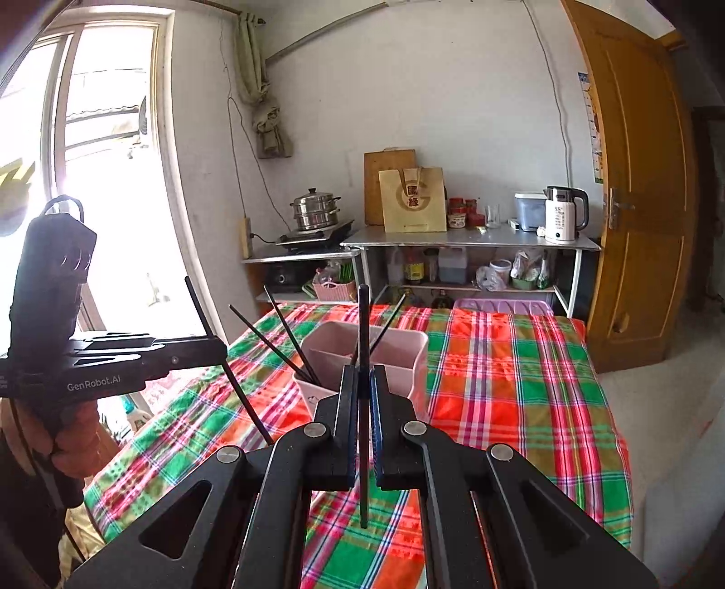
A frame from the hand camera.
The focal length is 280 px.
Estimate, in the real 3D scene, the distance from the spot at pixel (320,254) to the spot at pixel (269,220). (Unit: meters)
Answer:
Best guess: 0.629 meters.
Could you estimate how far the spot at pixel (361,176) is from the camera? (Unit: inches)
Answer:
I'd estimate 61.6 inches.
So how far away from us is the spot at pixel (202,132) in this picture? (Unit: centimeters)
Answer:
Looks like 110.8 centimeters.
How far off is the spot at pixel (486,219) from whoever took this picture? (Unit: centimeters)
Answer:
Close to 131.5 centimeters.
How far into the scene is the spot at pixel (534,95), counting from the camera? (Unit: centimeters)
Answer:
Around 97.1 centimeters.
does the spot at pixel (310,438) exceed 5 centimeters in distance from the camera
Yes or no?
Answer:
Yes
